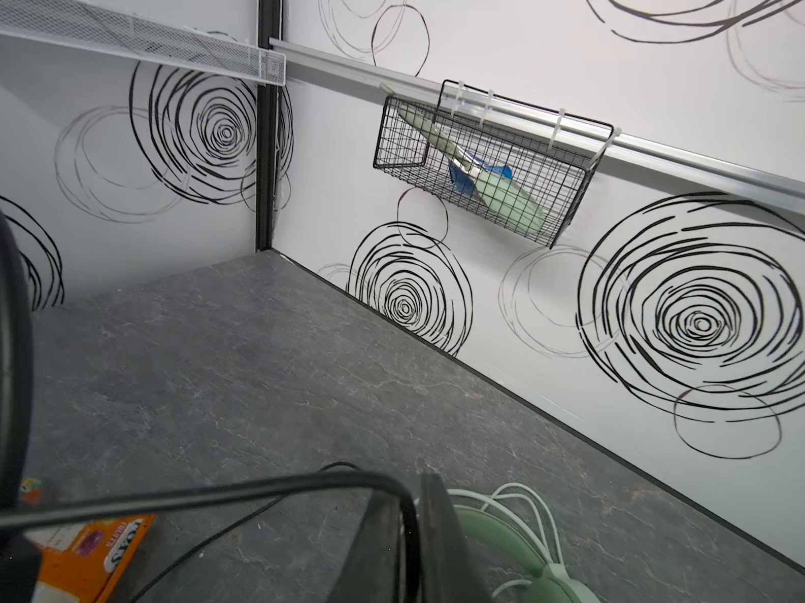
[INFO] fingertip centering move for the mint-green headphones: 11 centimeters to the right, then 29 centimeters down
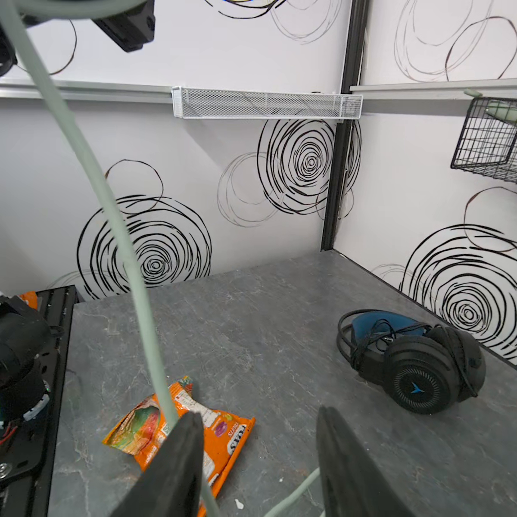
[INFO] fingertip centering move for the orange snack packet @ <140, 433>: 14 centimeters to the left, then 24 centimeters down
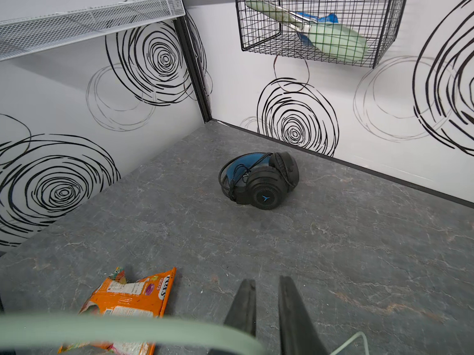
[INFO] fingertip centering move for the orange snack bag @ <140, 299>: 21 centimeters to the left, then 26 centimeters down
